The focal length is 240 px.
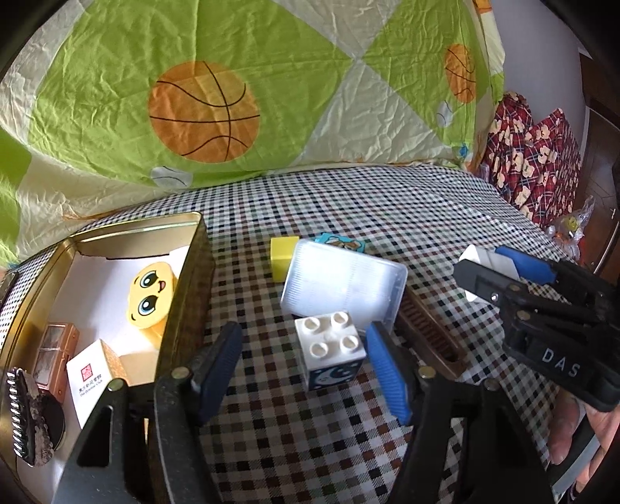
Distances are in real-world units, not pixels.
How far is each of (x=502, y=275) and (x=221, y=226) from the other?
273 millimetres

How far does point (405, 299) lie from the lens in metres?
0.167

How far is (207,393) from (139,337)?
0.412 ft

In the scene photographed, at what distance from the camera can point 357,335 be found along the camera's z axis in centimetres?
11.8

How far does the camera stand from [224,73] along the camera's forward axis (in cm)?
22.2

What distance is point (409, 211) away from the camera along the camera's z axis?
30.2 centimetres

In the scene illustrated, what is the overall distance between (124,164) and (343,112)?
1.144 ft

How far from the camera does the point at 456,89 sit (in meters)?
0.338

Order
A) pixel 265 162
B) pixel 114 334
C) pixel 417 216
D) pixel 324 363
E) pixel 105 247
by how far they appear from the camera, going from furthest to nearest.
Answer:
pixel 265 162, pixel 417 216, pixel 105 247, pixel 114 334, pixel 324 363

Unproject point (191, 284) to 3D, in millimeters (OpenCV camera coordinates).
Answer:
(-74, 13, 144)

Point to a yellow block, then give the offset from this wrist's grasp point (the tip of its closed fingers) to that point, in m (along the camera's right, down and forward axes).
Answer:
(282, 258), offset (-0.016, -0.040, 0.054)

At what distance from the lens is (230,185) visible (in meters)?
0.361

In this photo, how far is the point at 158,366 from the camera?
89mm

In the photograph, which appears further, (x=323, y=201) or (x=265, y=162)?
(x=265, y=162)

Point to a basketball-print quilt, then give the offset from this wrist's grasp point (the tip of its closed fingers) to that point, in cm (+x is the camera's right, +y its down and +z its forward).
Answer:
(202, 111), offset (-13.4, -23.9, 11.7)

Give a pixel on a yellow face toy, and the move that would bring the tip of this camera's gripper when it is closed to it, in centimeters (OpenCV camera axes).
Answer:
(153,295), offset (-10.0, -1.5, 0.5)

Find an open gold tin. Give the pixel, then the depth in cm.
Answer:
(186,279), 14.0 cm

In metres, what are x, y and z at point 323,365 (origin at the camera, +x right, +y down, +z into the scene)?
(0.010, 0.048, 0.107)

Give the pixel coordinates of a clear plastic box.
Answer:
(343, 282)

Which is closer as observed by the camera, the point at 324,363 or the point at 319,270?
the point at 324,363

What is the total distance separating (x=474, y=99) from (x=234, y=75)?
0.547m

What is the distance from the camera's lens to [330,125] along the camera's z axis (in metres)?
0.332

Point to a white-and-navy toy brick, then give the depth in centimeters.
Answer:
[331,350], 11.2 centimeters
